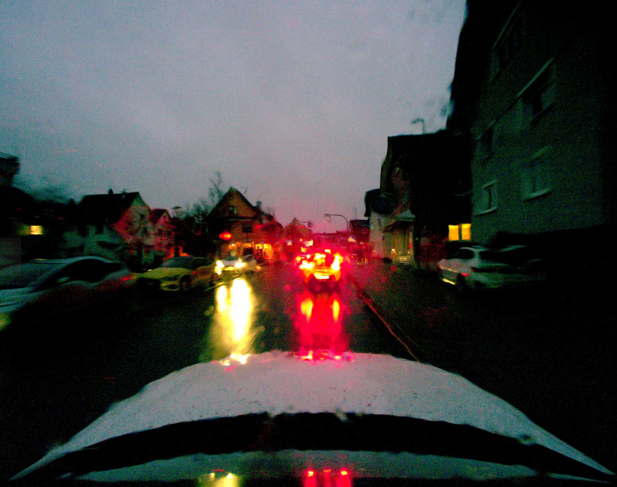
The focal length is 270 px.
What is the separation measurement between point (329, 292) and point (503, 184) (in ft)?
24.7

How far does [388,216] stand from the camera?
31.4m

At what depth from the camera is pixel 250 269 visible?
19.6 metres

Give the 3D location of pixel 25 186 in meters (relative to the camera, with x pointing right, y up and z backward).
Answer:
(-10.80, 2.13, -10.01)

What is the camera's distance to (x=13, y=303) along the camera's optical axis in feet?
16.0

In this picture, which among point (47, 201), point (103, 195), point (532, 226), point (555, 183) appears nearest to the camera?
point (555, 183)

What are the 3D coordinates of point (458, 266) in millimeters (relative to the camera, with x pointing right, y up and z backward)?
(4604, -718, -8314)

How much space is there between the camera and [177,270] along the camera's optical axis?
10.2 metres

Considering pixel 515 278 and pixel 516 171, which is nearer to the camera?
pixel 515 278

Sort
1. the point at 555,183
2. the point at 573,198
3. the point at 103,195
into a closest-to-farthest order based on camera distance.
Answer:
the point at 573,198 → the point at 555,183 → the point at 103,195

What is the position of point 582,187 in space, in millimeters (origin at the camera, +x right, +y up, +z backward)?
(6278, 1268, -6285)

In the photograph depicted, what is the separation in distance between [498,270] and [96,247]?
44.7 m

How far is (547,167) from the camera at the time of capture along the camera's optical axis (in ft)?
24.9

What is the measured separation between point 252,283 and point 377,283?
10.8 m

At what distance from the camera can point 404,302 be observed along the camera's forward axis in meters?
7.37

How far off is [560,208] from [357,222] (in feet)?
67.3

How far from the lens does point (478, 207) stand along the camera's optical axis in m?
12.5

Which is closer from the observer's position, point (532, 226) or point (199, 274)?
point (532, 226)

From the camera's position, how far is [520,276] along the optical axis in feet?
22.2

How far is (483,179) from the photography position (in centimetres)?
1188

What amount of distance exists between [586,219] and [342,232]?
26675mm

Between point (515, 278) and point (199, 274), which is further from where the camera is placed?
point (199, 274)

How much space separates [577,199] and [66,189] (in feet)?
54.0
